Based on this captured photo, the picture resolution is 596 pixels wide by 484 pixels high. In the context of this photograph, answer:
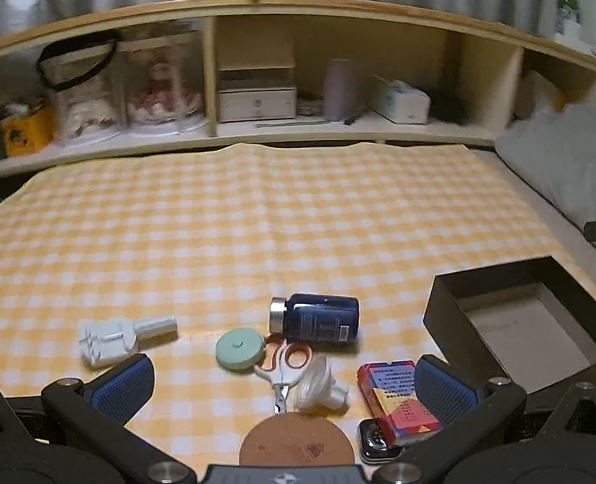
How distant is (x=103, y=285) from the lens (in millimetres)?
453

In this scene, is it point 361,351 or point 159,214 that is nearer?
point 361,351

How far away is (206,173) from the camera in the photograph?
0.68 meters

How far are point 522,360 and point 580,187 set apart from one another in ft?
1.44

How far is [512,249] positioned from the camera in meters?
0.57

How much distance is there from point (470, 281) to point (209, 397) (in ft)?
1.02

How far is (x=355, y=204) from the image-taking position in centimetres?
63.3

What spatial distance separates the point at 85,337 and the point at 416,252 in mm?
442

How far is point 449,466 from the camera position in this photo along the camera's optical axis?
0.06 meters

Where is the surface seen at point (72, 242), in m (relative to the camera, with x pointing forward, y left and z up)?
(0.509, 0.327, 0.003)

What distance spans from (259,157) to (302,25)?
0.41m

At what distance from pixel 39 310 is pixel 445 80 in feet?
3.65

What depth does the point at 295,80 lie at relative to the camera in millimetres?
929

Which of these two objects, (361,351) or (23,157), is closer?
(361,351)

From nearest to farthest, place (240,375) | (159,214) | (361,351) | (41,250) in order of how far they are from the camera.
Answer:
(240,375)
(361,351)
(41,250)
(159,214)

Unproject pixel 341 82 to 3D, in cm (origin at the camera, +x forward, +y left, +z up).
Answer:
(81.9, -9.8, 35.3)

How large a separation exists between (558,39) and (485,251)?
0.72m

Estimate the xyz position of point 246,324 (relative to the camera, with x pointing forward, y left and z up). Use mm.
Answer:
(431, 58, -92)

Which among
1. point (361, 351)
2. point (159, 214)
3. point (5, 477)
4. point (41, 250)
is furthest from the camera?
point (159, 214)

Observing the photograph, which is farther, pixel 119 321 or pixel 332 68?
pixel 332 68

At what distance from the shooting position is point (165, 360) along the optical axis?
379 millimetres

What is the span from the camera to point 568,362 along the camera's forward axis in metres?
0.38

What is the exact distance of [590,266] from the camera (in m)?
0.55
